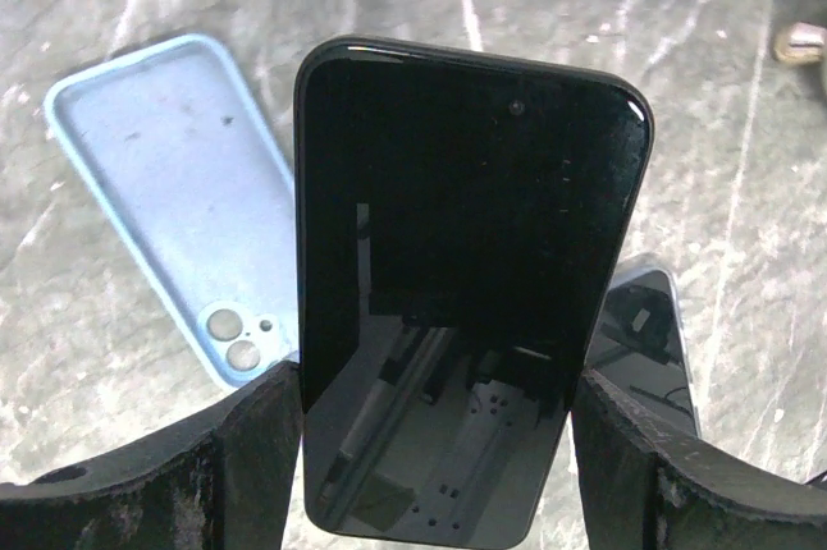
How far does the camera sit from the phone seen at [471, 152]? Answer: 4.3 in
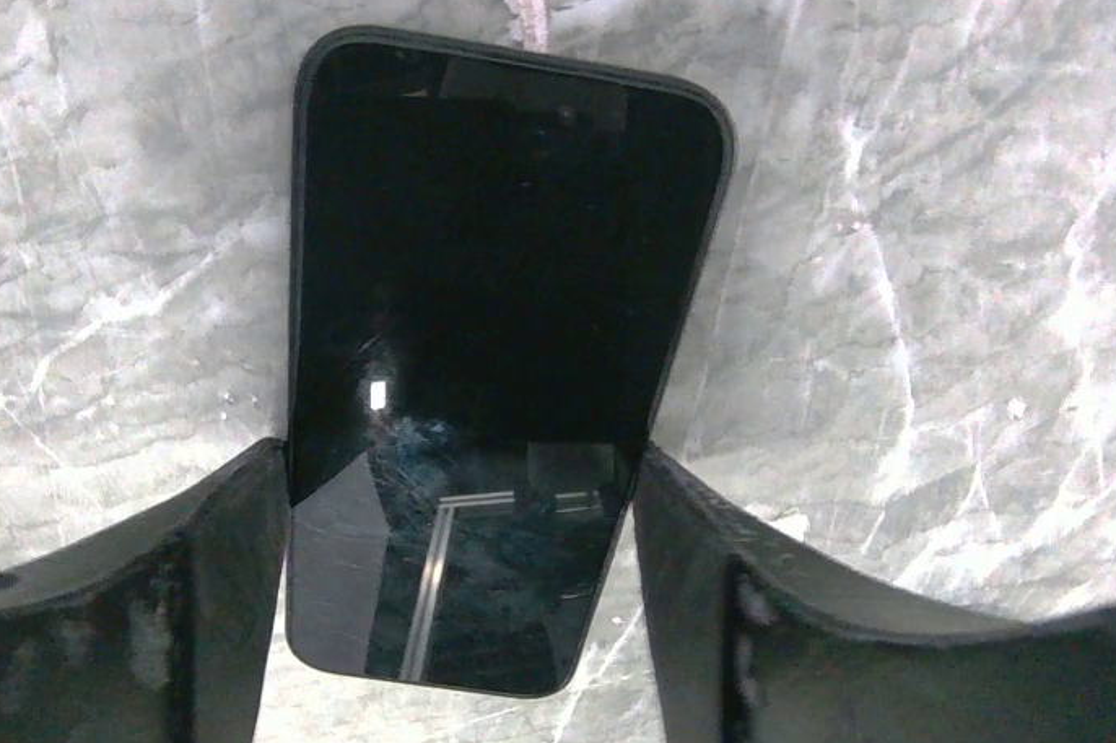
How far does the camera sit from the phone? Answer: 4.6 in
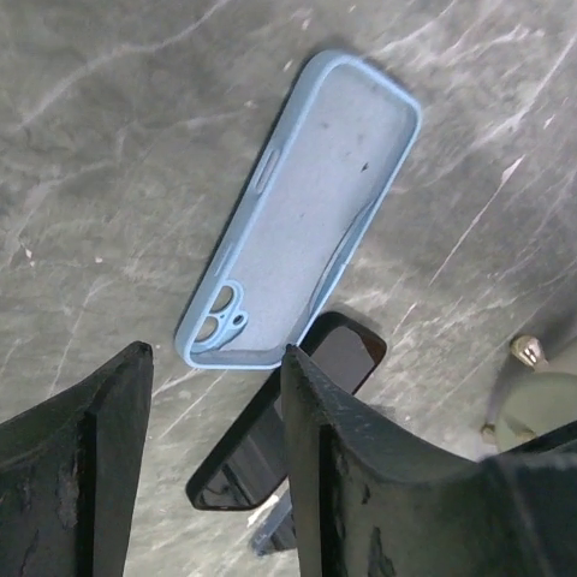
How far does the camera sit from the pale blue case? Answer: 9.1 in
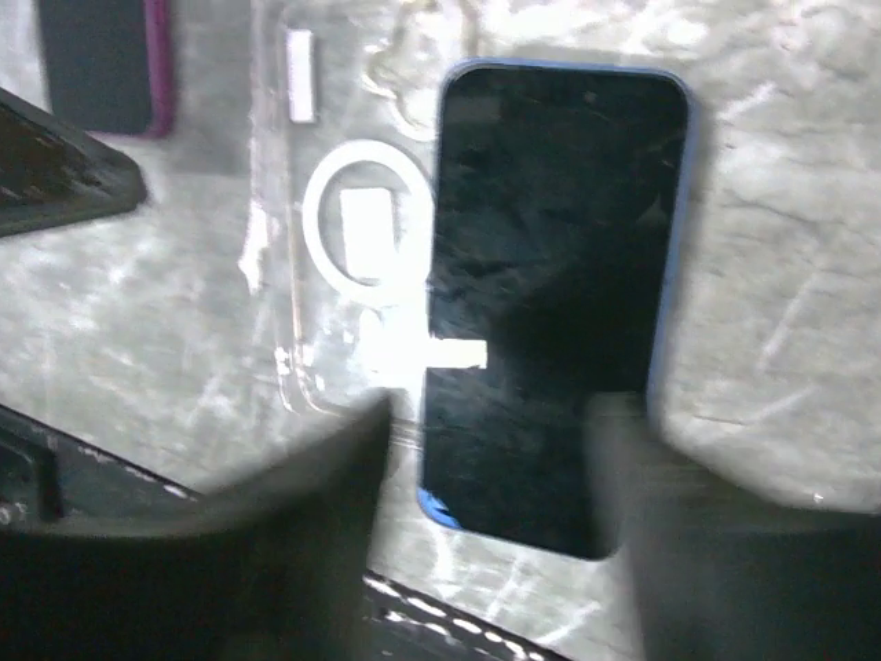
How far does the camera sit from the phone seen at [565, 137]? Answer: 6.7 in
